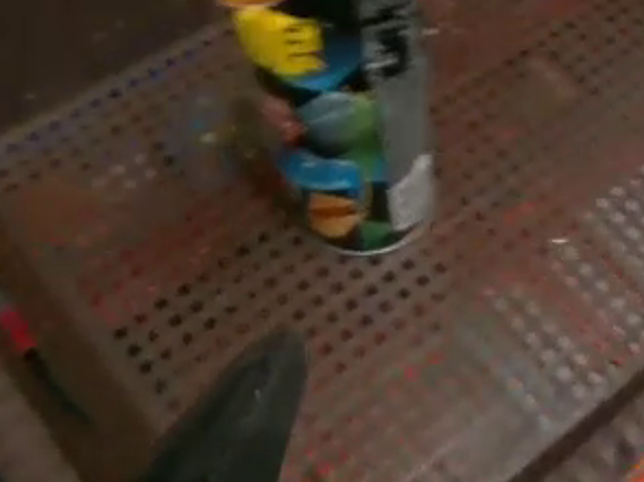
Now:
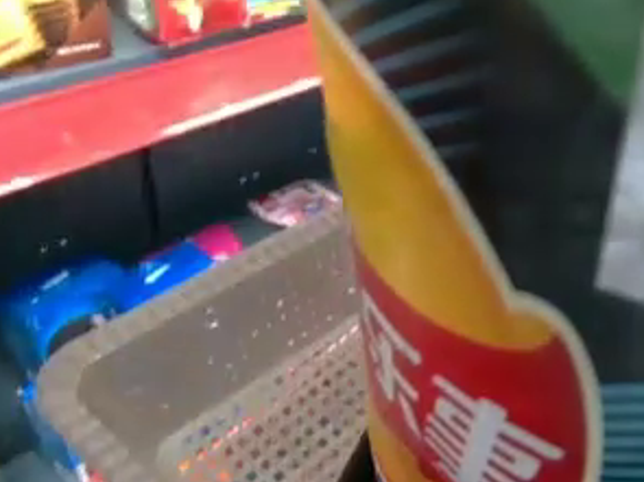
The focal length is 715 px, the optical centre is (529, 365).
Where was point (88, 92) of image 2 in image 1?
out of view
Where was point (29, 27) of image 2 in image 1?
out of view
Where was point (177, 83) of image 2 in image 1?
out of view
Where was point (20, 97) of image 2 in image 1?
out of view
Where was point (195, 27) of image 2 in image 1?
out of view
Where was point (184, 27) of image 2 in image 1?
out of view
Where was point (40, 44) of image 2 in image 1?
out of view
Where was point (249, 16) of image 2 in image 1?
out of view
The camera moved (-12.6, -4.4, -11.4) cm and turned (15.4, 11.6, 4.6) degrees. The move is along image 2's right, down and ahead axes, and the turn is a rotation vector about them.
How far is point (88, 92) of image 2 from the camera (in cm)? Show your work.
Same point in image 1: out of view, so can't triangulate
Estimated depth ≈ 36.9 cm
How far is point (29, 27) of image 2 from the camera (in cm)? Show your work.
Same point in image 1: out of view, so can't triangulate
Estimated depth ≈ 34.1 cm
